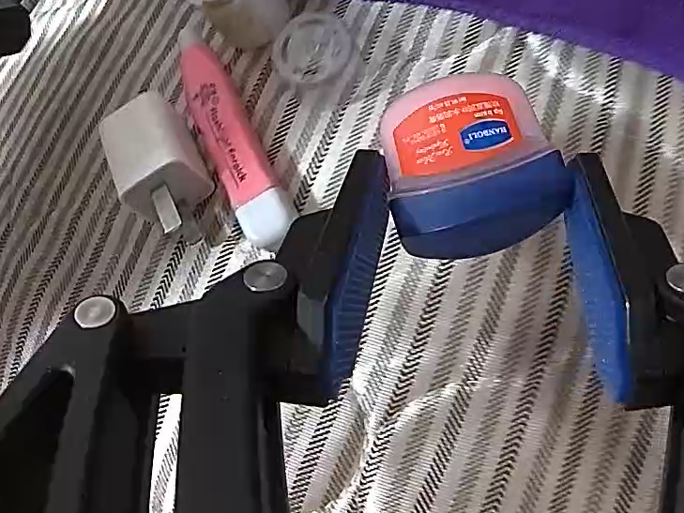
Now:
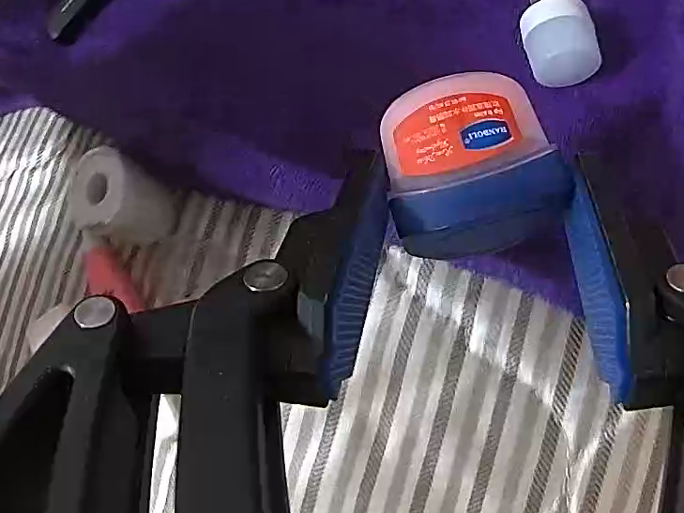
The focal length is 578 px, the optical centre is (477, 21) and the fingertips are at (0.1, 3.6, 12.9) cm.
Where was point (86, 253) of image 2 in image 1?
[183, 50]
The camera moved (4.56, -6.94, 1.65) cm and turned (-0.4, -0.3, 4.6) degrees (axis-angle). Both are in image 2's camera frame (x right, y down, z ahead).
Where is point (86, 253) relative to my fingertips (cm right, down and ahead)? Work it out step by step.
Same point in image 1: (183, 50)
Lens distortion: too large to triangulate
Depth by eye: about 16.7 cm
Right of the camera: about -14.6 cm
Down from the camera: about 8.7 cm
From the fingertips = (right, down, depth) - fingertips = (-14.6, 8.7, 16.7) - (0.1, 3.6, 12.9) = (-14.7, 5.1, 3.8) cm
Between the fingers? no
